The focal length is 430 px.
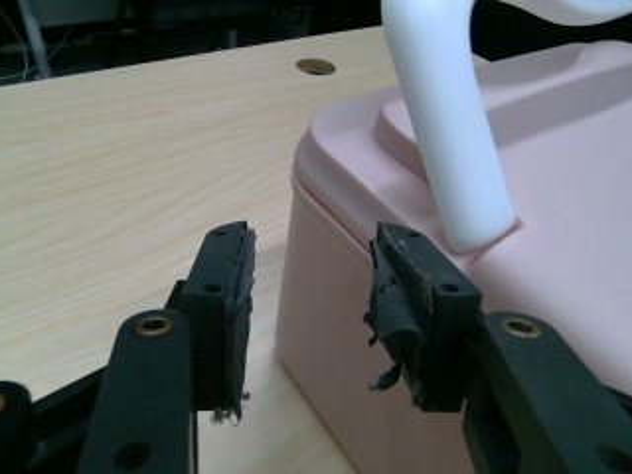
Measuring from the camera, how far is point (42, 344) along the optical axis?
22.4 cm

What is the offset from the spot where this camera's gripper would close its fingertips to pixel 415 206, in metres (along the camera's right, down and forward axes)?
(0.030, -0.016, 0.014)

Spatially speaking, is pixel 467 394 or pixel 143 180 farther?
pixel 143 180

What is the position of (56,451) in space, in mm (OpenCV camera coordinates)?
(-36, 30, 56)

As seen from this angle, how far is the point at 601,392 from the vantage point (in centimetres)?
6.0

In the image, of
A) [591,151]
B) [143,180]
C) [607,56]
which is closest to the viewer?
[591,151]

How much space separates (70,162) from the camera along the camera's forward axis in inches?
13.20

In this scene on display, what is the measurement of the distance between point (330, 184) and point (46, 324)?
19.5cm

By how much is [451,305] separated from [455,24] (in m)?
0.07

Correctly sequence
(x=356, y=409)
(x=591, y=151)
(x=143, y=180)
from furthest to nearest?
(x=143, y=180)
(x=356, y=409)
(x=591, y=151)

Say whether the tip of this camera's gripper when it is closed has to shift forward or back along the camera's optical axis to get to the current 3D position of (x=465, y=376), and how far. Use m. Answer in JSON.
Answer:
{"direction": "back", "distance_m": 0.034}

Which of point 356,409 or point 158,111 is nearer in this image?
point 356,409

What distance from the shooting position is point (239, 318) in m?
0.08

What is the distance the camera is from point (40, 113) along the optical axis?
379 millimetres

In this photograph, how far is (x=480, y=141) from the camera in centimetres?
10.9

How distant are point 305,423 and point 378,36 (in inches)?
22.86

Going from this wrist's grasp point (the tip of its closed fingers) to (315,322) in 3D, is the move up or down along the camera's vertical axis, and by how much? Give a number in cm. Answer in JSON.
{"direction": "down", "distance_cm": 3.0}

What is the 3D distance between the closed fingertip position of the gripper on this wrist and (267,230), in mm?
206

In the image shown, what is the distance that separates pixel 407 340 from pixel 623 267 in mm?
67

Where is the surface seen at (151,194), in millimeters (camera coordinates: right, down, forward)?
(-129, -33, 324)

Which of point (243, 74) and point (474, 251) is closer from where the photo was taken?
point (474, 251)

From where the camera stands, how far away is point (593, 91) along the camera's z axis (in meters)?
0.18

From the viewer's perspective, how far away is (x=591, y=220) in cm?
12.3

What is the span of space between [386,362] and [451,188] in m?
0.07

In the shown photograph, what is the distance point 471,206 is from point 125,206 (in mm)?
271

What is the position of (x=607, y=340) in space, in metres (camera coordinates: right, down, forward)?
(0.061, 0.022, 0.096)

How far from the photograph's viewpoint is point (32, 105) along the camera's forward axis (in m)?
0.39
